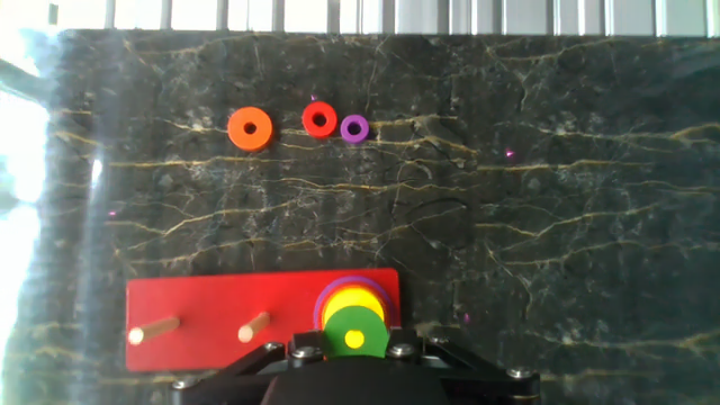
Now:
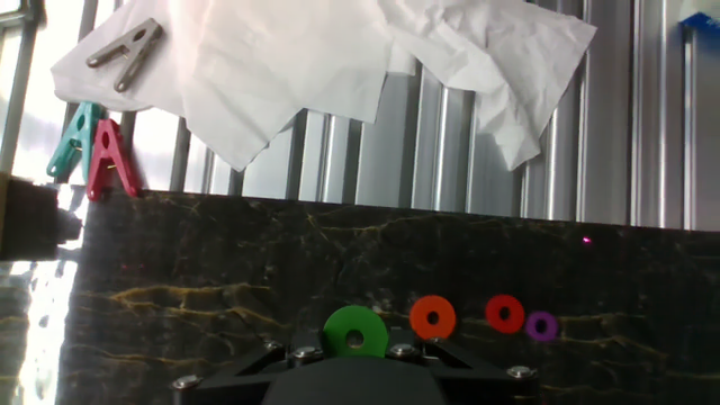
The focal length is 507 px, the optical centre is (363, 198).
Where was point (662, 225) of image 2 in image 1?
[474, 31]
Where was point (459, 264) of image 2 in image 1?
[277, 80]
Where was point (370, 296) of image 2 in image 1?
[190, 114]
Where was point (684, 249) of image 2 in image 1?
[494, 52]
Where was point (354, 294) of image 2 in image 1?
[175, 113]
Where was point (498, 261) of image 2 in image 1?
[315, 74]
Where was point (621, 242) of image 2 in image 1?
[433, 49]
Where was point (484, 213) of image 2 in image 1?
[300, 29]
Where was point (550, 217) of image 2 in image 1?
[366, 30]
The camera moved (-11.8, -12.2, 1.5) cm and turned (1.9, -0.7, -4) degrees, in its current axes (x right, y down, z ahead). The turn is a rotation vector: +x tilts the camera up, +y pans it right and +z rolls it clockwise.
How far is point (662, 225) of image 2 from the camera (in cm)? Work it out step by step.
Match in image 1: (474, 31)
Lens distortion: small
With the camera's turn undone = (474, 31) rotated by (-1.9, 0.7, 4) degrees = (490, 57)
Disparity in x = 490 - 662 = -172 px
Pixels from centre = 490 - 363 = 127 px
Depth = (focal length * move right - pixels from centre * move ahead) / disparity = (507 * (-11.8) - 127 * 1.5) / (-172) = (-5982.6 - 190.5) / (-172) = -6173.1 / (-172) = 35.9 cm
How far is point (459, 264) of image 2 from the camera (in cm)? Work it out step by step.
Match in image 1: (277, 80)
Lens distortion: small
With the camera's turn undone = (277, 80) rotated by (-1.9, 0.7, 4) degrees = (292, 92)
Disparity in y = 92 - 264 = -172 px
Pixels from centre = 92 - 198 = -106 px
Depth = (focal length * move down - pixels from centre * move ahead) / disparity = (507 * (-12.2) - (-106) * 1.5) / (-172) = (-6185.4 - (-159)) / (-172) = -6026.4 / (-172) = 35.0 cm
